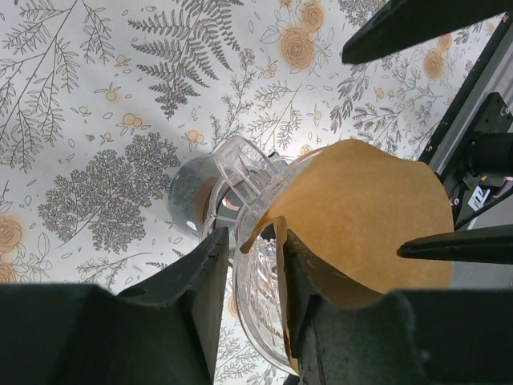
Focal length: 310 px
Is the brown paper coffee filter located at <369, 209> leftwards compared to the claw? no
